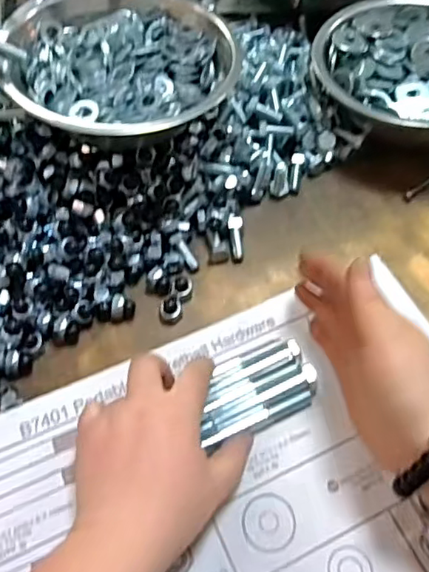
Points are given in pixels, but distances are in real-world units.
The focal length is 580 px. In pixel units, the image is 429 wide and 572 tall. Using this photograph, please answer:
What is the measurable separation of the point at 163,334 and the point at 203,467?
4.65 inches

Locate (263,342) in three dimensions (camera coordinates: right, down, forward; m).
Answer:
(0.034, 0.039, 0.423)

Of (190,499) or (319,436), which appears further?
(319,436)

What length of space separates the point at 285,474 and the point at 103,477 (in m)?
0.12

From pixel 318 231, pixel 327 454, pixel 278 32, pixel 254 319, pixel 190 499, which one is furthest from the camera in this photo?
pixel 278 32

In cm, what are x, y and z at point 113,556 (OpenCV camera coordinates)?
(-5.0, 13.1, 30.5)

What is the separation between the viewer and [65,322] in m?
0.43

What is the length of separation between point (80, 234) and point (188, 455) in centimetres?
19.2

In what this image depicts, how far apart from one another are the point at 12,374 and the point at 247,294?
179 millimetres

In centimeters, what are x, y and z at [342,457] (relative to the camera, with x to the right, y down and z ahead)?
(8.1, 10.6, 39.0)

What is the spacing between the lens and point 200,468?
1.126ft

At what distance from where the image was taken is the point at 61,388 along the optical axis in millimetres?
409

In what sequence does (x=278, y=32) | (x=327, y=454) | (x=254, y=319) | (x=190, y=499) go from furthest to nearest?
(x=278, y=32) > (x=254, y=319) > (x=327, y=454) > (x=190, y=499)

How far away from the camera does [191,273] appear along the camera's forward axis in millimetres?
460

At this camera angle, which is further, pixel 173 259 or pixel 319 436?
pixel 173 259

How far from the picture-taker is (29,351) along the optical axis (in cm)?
42.2

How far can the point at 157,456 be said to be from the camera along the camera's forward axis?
329mm

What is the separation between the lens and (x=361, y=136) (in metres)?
0.50

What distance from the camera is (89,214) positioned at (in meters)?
0.43

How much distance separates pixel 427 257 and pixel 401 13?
0.807 feet

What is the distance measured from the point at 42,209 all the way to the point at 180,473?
21.7cm

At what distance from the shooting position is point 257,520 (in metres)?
0.37
